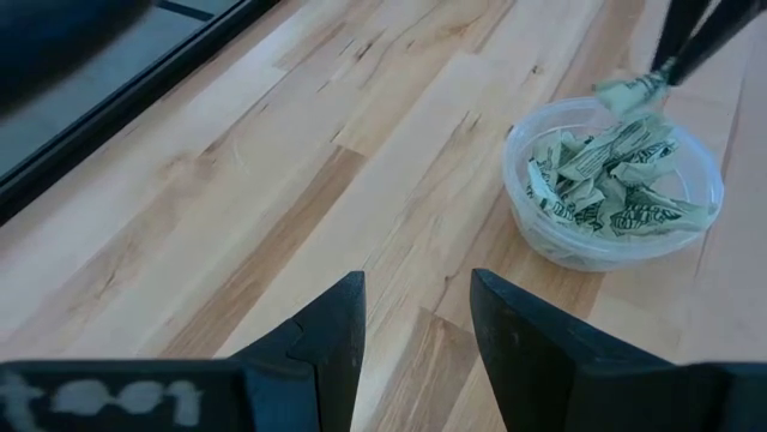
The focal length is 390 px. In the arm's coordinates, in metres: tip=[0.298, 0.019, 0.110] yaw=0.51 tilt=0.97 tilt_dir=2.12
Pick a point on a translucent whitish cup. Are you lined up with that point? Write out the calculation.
Translucent whitish cup: pixel (581, 252)
Going straight down, the gripper lands at: (420, 387)
Error right in the image ≈ 0.081 m
Error up in the image ≈ 0.048 m
Image right, in the arm's axes = (cos(yaw), sin(yaw)) = (cos(0.51), sin(0.51)) = (0.873, 0.488)
Image up, in the arm's axes = (-sin(yaw), cos(yaw)) = (-0.488, 0.873)
Move = error right × image right + error up × image up = 0.081 × (0.873, 0.488) + 0.048 × (-0.488, 0.873) = (0.047, 0.081) m
Target = tip + move = (0.298, 0.019) + (0.047, 0.081) = (0.345, 0.100) m
Length of the move = √(0.047² + 0.081²) = 0.094 m
Lined up (within 0.02 m)? 0.094 ≥ 0.02, so no
